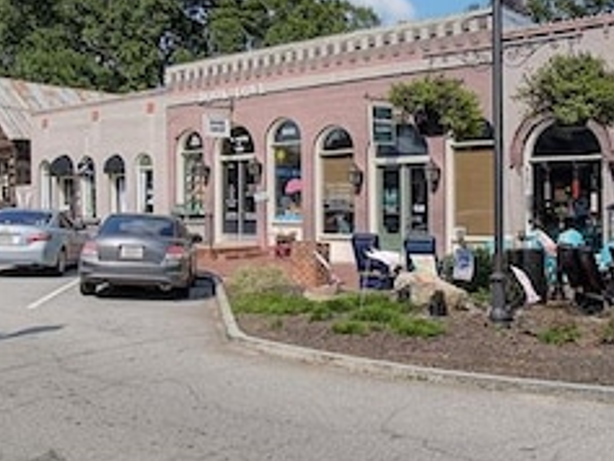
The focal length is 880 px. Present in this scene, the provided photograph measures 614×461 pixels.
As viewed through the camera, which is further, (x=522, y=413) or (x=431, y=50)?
(x=431, y=50)

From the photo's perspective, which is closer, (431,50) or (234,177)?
(431,50)

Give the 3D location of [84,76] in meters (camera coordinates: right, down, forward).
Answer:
(-11.69, -8.22, 47.52)

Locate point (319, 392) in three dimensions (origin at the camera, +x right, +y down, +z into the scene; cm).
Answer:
(13, 147, 817)

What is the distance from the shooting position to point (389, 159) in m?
21.4

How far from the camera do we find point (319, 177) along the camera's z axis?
2333cm

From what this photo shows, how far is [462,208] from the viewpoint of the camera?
19835 mm

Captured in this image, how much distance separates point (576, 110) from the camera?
16.3 metres

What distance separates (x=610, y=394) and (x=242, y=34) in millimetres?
39872

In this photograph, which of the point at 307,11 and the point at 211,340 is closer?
the point at 211,340

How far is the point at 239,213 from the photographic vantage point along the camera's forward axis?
26.5 m

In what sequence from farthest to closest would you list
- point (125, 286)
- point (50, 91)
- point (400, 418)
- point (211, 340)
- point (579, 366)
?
point (50, 91) > point (125, 286) > point (211, 340) > point (579, 366) > point (400, 418)

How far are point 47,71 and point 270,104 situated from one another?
26.2 m

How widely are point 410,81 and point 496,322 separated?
10108mm

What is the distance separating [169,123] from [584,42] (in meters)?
15.1

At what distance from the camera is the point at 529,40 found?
60.5 ft

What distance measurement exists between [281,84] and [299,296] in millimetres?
11757

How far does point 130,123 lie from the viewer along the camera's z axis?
30.8 m

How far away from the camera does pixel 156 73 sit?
46.6 metres

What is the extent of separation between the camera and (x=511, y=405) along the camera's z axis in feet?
24.7

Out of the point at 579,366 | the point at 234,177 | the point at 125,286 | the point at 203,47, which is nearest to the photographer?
the point at 579,366

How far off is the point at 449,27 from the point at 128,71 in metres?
29.1

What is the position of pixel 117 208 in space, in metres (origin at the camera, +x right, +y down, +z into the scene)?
(-6.52, -0.81, 31.35)
